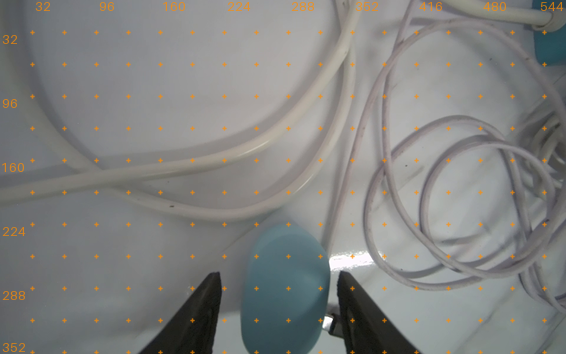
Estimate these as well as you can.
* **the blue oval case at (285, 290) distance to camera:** 8.0 centimetres.
